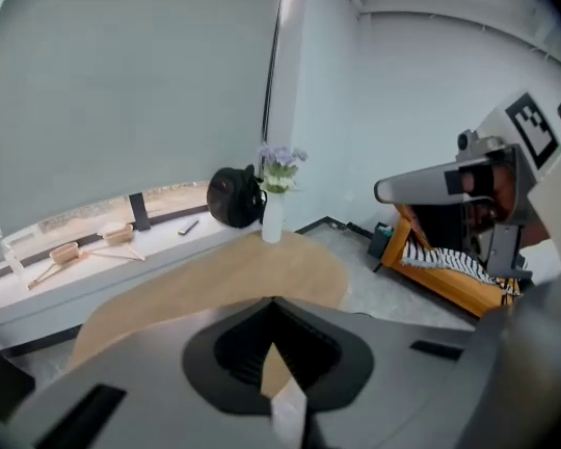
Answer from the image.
(1) Depth comparison between the spot at (223,165) and the spot at (396,193): which is farther?
Solution: the spot at (223,165)
(2) If I drew a straight line from the spot at (300,79) to the spot at (317,158), how long would it be?
Solution: roughly 64.0 centimetres
(3) How far away does the spot at (127,248) sit from the point where this was shot?
Solution: roughly 58.2 centimetres
(4) Estimate depth: the spot at (355,144).
Solution: roughly 157.7 centimetres
